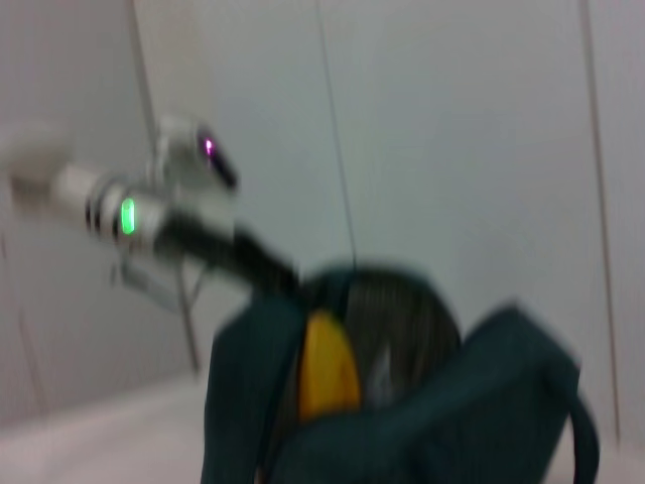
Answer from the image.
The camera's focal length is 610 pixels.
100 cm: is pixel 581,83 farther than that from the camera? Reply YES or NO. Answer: NO
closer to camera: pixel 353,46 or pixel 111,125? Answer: Pixel 353,46 is in front.
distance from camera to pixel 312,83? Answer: 77.6 cm, roughly.
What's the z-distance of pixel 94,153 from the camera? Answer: Approximately 136.0 cm.
